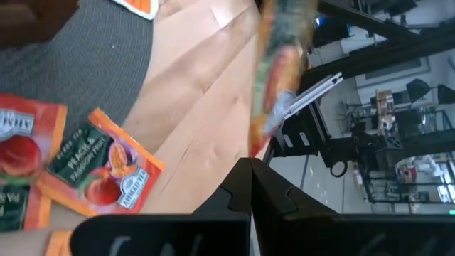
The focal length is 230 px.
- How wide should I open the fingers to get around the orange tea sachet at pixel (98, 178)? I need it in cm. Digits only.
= 7.4
